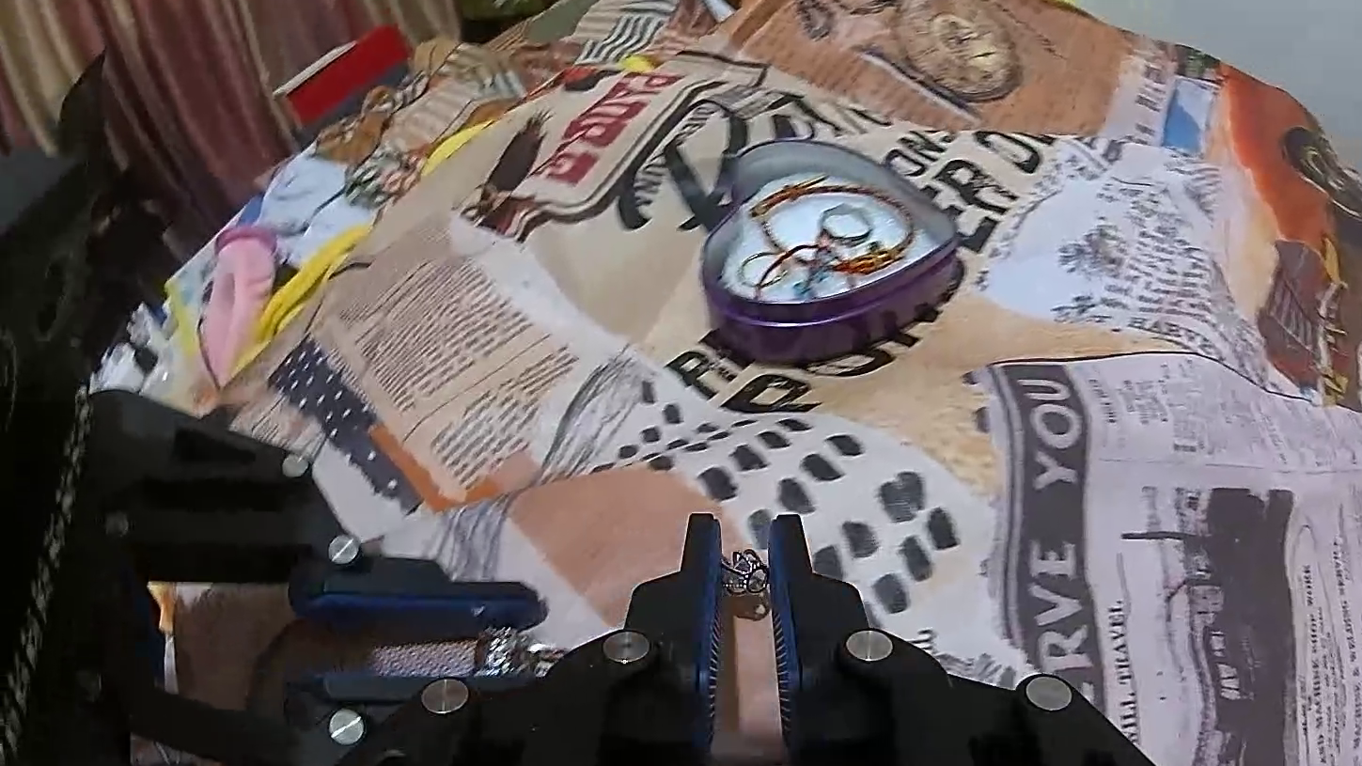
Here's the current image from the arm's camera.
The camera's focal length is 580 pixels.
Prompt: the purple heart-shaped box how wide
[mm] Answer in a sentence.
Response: I'd estimate 97 mm.

